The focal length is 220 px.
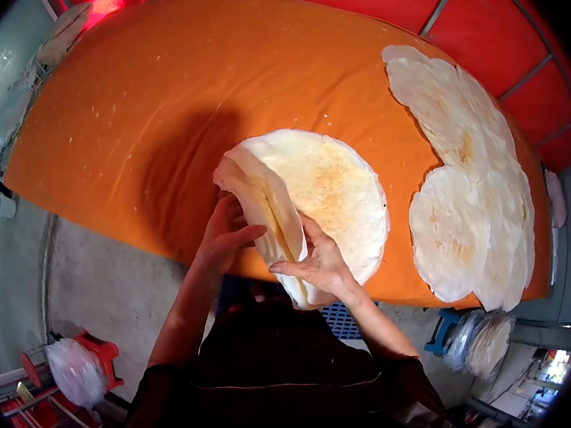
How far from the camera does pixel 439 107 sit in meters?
0.595

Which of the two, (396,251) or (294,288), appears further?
(396,251)

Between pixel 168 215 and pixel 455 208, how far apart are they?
2.576ft

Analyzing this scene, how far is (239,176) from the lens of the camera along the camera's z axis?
429 millimetres

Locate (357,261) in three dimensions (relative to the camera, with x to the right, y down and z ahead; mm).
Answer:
(158, 102, 453)

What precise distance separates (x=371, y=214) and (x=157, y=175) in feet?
1.639

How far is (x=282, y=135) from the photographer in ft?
1.581

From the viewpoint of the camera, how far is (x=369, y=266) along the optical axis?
455 millimetres

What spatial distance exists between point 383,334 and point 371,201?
29.8 centimetres

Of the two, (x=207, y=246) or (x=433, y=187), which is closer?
(x=207, y=246)

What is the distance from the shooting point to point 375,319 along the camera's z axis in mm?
279

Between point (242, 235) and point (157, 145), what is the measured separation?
0.361m

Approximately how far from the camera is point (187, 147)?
45.5cm

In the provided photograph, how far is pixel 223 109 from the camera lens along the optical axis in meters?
0.487

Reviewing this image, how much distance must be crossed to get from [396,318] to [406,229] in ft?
4.253

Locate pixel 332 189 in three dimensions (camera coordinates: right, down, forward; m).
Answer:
(0.104, -0.055, 0.482)

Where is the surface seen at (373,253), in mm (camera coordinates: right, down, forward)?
(200, 88, 464)

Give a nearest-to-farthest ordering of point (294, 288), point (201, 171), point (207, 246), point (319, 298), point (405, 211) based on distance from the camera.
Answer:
point (207, 246) < point (294, 288) < point (319, 298) < point (201, 171) < point (405, 211)

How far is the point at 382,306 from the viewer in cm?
135.3

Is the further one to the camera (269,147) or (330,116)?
(330,116)

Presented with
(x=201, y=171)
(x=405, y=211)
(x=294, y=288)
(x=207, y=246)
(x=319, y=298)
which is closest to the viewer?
(x=207, y=246)

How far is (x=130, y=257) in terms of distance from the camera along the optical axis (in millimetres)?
1102

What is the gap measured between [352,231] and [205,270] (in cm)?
32.5
